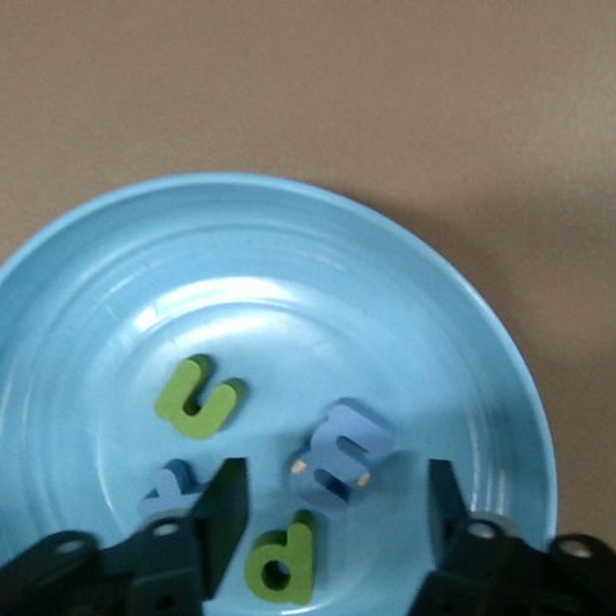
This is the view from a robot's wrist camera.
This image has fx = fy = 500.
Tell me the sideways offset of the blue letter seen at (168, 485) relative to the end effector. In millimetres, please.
58 millimetres to the left
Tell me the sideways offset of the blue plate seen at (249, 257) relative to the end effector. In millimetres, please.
28 millimetres to the left
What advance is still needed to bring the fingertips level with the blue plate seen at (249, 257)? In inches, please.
0.2 inches
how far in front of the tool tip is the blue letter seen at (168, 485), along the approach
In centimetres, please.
0.7 centimetres
